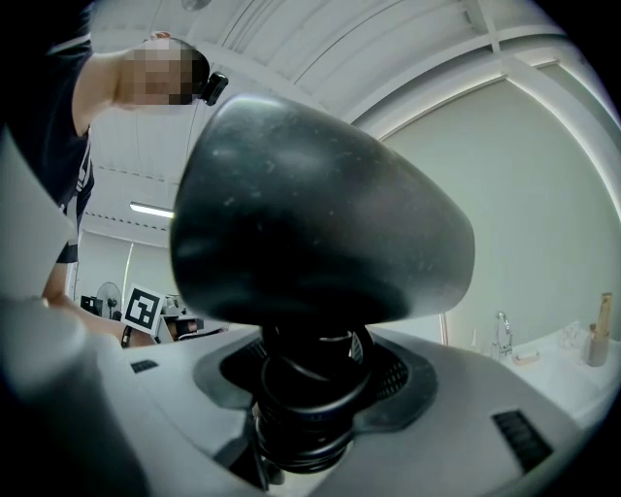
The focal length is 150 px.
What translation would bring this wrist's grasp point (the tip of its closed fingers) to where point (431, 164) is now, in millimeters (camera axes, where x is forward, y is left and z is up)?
(745, -922, 707)

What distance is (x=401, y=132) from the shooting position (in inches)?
41.66

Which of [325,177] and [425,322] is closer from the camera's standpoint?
[325,177]

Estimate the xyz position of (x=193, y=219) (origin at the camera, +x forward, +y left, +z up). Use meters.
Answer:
(0.047, 0.046, 0.011)

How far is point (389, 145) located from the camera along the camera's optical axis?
1154 millimetres

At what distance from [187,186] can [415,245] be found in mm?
104

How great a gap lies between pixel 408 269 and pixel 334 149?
6.4cm

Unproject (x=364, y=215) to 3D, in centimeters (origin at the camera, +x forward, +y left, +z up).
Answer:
(5.6, -2.1, 1.4)

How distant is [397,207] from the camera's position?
58mm

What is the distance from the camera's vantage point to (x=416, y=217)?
0.199 feet

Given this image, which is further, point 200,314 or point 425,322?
point 425,322

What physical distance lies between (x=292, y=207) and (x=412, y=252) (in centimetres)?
5.9

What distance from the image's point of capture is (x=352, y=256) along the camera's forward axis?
5.8cm

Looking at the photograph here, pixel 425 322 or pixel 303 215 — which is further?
pixel 425 322

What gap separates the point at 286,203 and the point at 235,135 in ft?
0.124

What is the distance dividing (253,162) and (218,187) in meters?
0.016

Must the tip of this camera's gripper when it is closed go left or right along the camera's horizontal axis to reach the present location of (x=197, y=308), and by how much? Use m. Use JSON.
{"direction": "left", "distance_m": 0.047}

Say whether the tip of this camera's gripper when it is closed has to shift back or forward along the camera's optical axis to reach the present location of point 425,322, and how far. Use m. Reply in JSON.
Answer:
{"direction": "forward", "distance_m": 0.508}

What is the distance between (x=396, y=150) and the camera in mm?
1094

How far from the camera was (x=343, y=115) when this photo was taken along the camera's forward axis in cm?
116.7

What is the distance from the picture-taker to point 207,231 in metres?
0.049

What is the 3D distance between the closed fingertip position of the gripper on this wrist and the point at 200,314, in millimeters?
72

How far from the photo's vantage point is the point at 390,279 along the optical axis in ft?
0.209

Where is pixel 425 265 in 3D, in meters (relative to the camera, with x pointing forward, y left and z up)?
(0.066, -0.059, -0.008)
